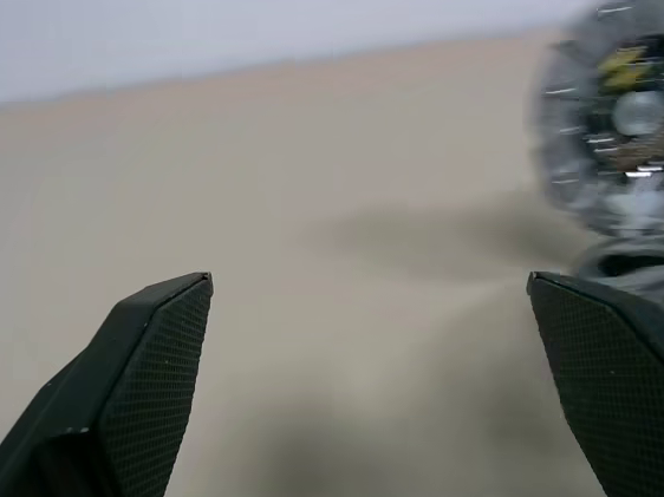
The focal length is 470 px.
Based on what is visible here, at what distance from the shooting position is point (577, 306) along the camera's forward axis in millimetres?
83

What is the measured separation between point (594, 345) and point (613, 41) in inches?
5.36

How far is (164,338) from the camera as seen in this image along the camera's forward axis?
0.08m

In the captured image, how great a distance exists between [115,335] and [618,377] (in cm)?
7.7

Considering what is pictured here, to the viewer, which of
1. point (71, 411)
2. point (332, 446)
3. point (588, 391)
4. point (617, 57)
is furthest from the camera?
point (617, 57)

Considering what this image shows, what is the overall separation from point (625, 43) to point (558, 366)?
5.35 inches

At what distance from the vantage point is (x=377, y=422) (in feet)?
0.47

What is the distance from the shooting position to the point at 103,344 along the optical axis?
0.07m

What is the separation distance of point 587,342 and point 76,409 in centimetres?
8.0

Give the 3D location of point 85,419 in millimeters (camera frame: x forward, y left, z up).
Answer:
(56, 30, -21)

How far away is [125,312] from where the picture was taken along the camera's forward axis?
0.07m

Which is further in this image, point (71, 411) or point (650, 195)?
point (650, 195)

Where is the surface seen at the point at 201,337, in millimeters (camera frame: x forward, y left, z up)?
(97, 27, -19)

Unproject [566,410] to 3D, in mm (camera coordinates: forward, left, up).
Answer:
(89, -45, -31)

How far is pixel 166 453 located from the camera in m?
0.07

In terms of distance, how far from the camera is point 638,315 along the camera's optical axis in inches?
2.84

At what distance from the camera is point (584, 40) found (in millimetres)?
161

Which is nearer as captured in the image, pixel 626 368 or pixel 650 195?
pixel 626 368

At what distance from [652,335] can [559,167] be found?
0.392ft

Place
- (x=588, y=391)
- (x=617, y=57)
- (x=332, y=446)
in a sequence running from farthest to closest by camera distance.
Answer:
1. (x=617, y=57)
2. (x=332, y=446)
3. (x=588, y=391)

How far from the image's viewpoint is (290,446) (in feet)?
0.42

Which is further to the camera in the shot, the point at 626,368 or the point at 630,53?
the point at 630,53

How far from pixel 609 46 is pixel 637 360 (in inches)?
5.59
